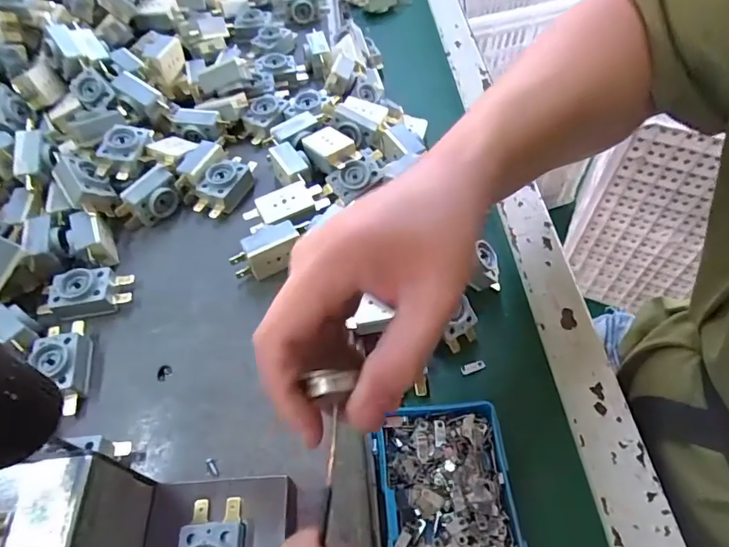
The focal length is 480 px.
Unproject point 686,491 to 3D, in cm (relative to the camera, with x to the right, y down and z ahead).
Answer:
(19.0, 12.9, 27.7)

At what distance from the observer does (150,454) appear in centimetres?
26.7

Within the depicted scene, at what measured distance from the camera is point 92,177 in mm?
346

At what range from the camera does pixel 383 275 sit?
0.18 m

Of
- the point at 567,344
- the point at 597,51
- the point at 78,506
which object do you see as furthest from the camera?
the point at 567,344

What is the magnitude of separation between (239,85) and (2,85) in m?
0.19

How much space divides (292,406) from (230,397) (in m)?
0.13

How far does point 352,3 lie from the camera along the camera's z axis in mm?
601

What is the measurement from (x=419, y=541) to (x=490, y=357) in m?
0.14

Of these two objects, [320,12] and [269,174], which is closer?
[269,174]

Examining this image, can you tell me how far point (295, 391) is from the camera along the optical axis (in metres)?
0.17

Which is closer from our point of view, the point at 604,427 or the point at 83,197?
the point at 604,427

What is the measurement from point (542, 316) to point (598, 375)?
2.09 inches

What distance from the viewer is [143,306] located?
0.32 meters

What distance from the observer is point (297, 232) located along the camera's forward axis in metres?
0.32

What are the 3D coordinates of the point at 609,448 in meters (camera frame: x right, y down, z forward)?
(0.148, 0.106, 0.284)

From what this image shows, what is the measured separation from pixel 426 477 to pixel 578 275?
962mm

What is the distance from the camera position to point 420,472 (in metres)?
0.27

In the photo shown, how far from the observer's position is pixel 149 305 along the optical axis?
325 millimetres

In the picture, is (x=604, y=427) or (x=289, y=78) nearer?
(x=604, y=427)

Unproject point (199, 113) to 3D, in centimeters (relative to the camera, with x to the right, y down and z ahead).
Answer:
(-13.8, -13.3, 40.0)

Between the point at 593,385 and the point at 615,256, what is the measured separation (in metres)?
0.83

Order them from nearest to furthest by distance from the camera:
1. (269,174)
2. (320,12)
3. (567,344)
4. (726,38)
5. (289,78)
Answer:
(726,38) < (567,344) < (269,174) < (289,78) < (320,12)
